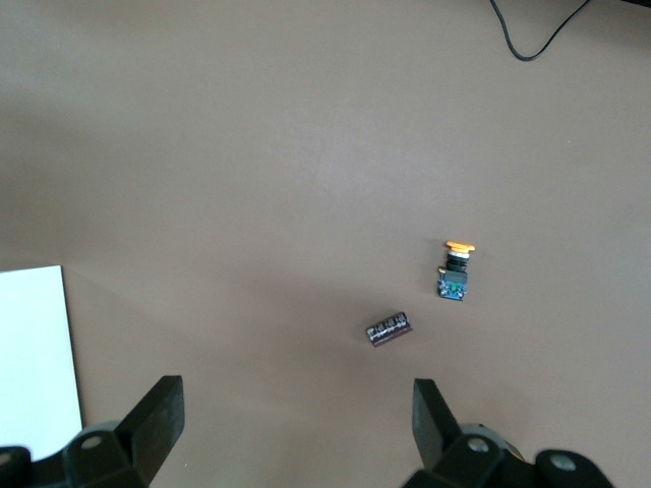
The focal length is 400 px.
| fingers to the button at (456, 271) forward along the gripper's axis | 38.4 cm |
| the button at (456, 271) left-right relation to gripper | right |
